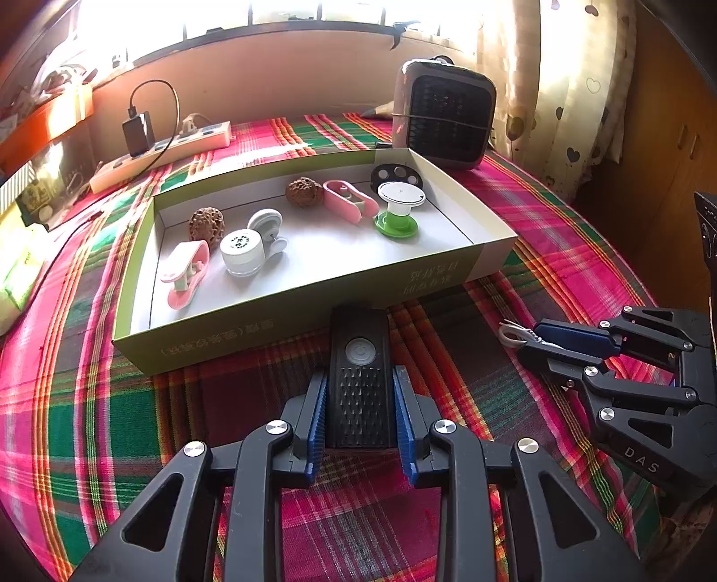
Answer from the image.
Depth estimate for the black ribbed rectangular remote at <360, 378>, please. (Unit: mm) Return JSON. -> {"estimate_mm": 114}
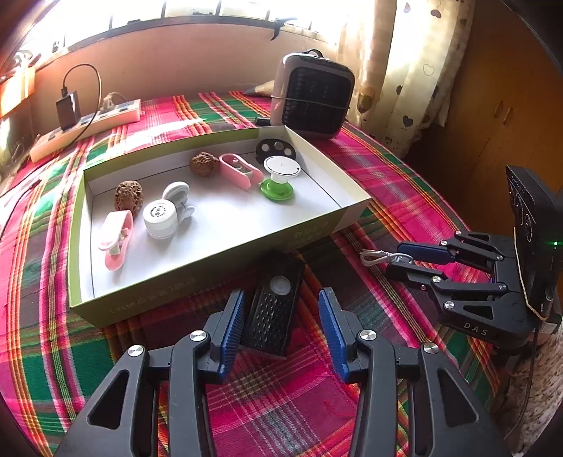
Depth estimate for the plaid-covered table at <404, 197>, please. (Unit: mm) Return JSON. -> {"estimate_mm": 274}
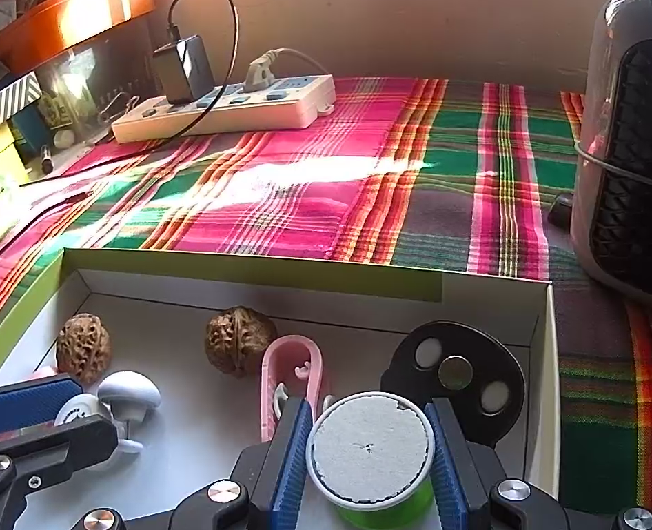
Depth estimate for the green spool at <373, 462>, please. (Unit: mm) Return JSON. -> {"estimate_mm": 96}
